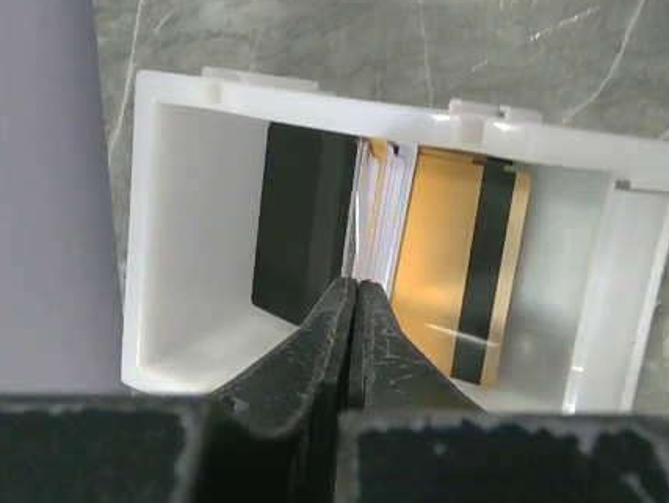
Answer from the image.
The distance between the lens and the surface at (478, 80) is 23.6 centimeters.
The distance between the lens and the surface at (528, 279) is 23.7 centimeters.
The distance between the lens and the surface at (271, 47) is 28.1 centimeters.
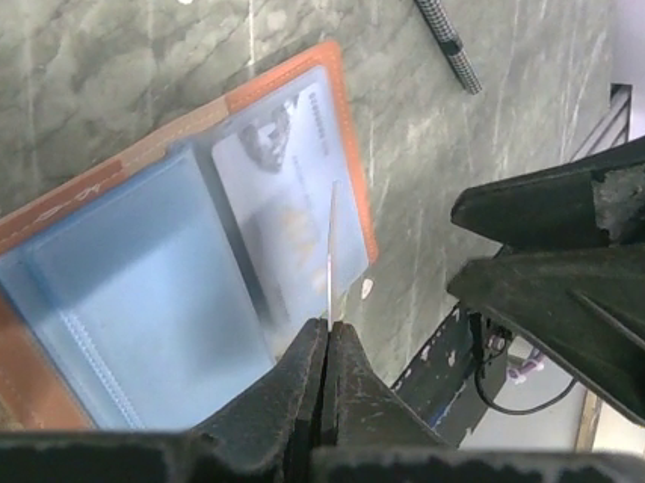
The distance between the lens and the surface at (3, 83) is 14.7 centimeters.
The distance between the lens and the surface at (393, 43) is 27.1 centimeters.
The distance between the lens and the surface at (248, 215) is 20.7 centimeters.
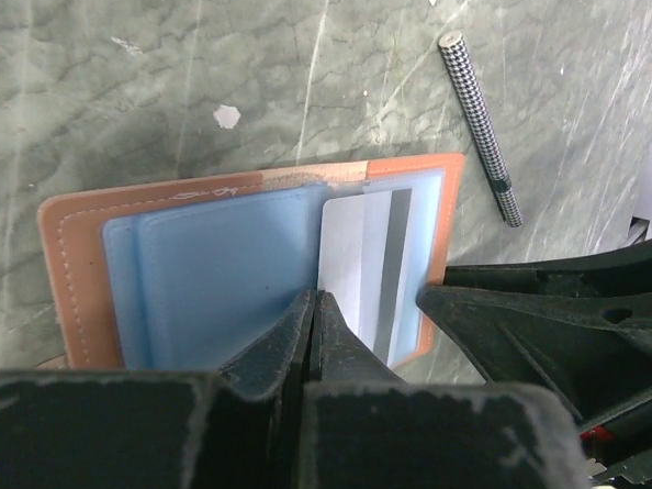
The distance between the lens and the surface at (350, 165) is 15.4 centimeters.
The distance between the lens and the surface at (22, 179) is 9.4 centimeters.
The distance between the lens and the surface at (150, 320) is 11.6 centimeters.
